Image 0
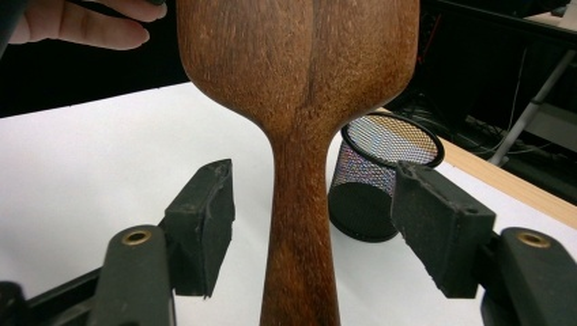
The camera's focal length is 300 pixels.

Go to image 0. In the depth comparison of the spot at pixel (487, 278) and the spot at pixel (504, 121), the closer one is the spot at pixel (487, 278).
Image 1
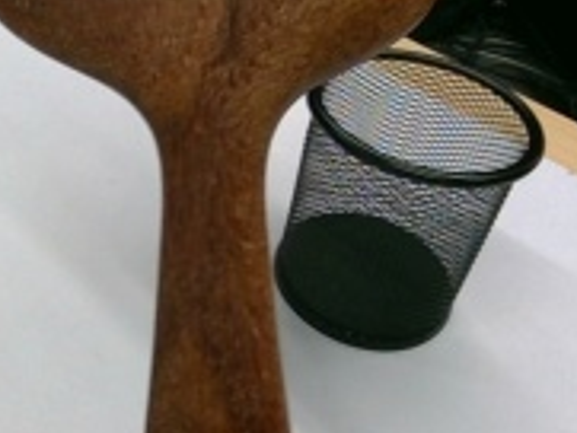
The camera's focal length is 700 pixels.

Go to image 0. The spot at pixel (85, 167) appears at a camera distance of 0.32 m.
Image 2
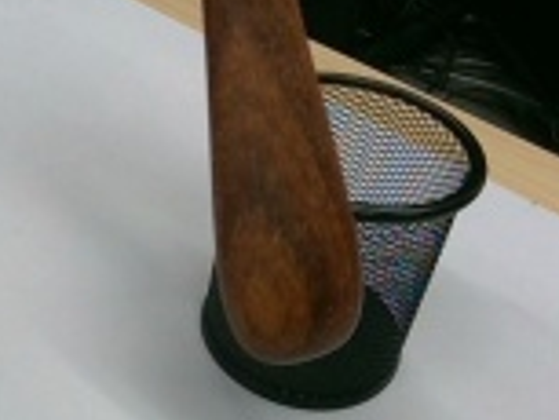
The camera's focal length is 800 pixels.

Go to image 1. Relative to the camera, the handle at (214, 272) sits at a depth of 0.11 m.
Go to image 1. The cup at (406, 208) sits 0.25 m from the camera.
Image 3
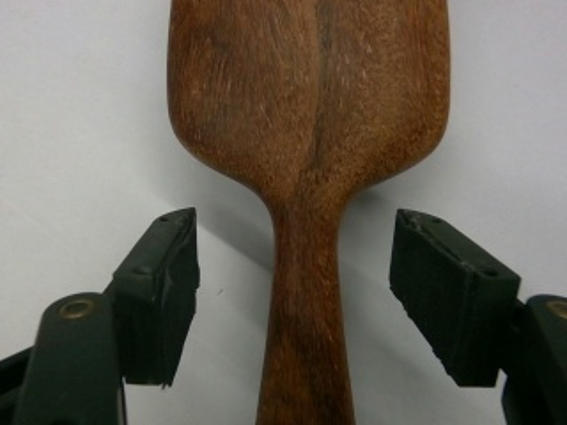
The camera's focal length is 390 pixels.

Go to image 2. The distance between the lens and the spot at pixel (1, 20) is 0.52 m.
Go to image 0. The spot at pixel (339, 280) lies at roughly 0.25 m from the camera.
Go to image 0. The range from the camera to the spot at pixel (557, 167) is 1.63 m.
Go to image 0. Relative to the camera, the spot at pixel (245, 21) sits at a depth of 0.09 m.
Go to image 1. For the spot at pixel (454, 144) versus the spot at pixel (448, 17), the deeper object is the spot at pixel (448, 17).
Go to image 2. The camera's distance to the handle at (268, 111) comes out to 0.15 m.
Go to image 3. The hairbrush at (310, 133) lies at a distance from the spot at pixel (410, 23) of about 0.04 m.
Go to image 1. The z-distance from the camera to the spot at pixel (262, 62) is 0.10 m.
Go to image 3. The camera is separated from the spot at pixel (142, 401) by 0.11 m.
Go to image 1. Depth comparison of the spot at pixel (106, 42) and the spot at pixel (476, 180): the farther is the spot at pixel (476, 180).
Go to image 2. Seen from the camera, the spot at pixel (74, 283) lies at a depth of 0.33 m.
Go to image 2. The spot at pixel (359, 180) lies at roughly 0.33 m from the camera.
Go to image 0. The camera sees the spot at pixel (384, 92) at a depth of 0.10 m.
